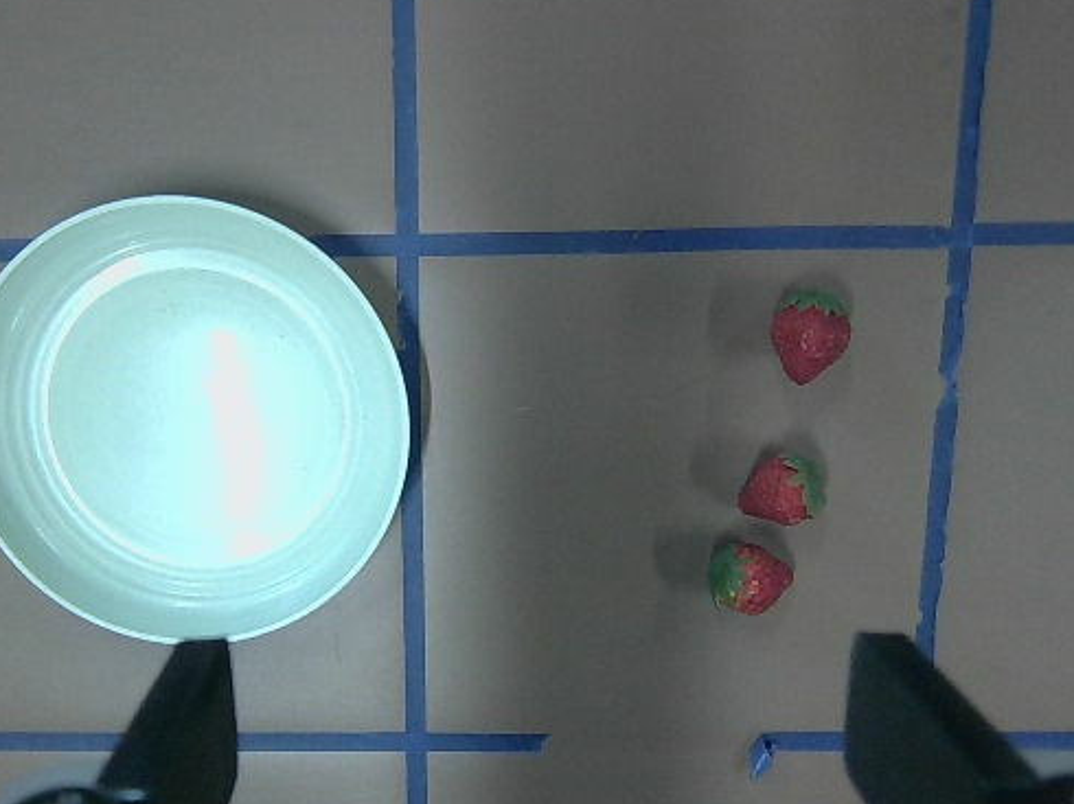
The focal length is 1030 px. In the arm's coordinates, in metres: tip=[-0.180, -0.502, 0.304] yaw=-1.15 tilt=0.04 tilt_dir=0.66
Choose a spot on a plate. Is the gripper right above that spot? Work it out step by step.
Plate: at (180, 406)
Where the gripper would land: (513, 393)
Error right in the picture ≈ -0.148 m
Error up in the picture ≈ -0.003 m
Picture right, in the arm's axes = (cos(yaw), sin(yaw)) = (cos(-1.15), sin(-1.15)) = (0.408, -0.913)
Picture up, in the arm's axes = (-sin(yaw), cos(yaw)) = (0.913, 0.408)
Move = error right × picture right + error up × picture up = -0.148 × (0.408, -0.913) + (-0.003) × (0.913, 0.408) = (-0.063, 0.134) m
Target = tip + move = (-0.180, -0.502) + (-0.063, 0.134) = (-0.243, -0.368) m
Length of the move = √((-0.063)² + 0.134²) = 0.148 m
Lined up (within 0.02 m)? 0.148 ≥ 0.02, so no
